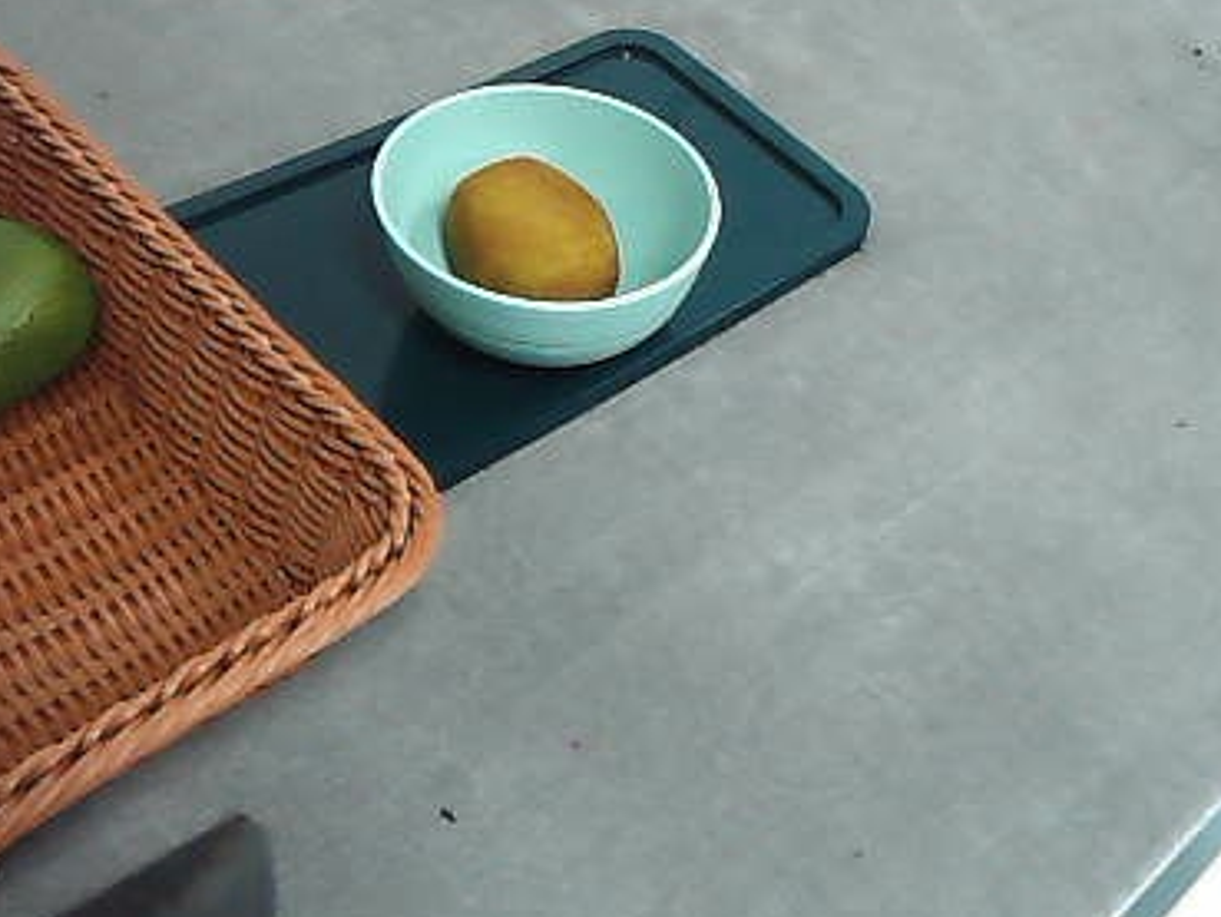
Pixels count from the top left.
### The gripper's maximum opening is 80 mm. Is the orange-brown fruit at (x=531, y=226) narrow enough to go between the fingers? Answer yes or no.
yes

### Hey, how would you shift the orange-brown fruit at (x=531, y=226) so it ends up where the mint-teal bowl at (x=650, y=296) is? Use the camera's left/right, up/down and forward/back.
right by 43 mm; down by 25 mm; back by 8 mm

